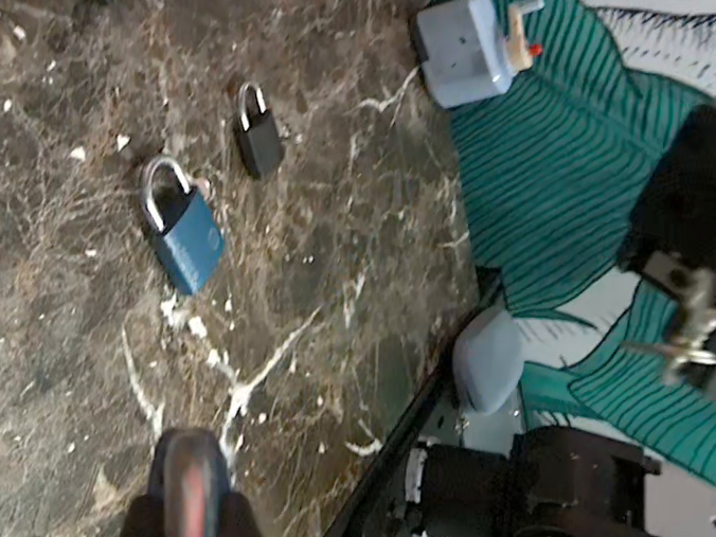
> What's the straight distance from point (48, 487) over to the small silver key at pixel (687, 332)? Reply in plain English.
A string stretched from point (48, 487) to the small silver key at pixel (687, 332) would measure 8.8 inches.
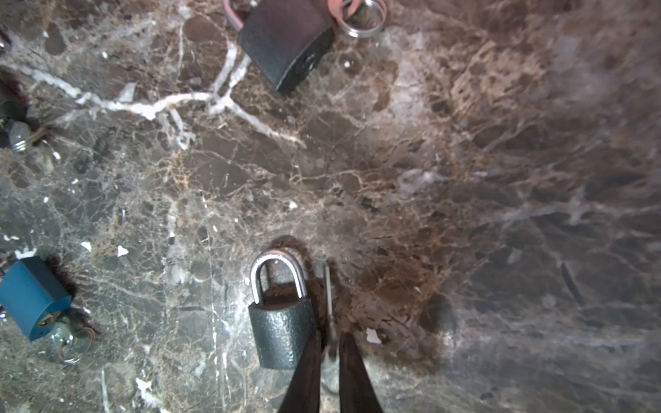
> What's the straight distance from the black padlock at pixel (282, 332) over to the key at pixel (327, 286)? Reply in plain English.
A string stretched from the black padlock at pixel (282, 332) to the key at pixel (327, 286) would measure 1.1 inches.
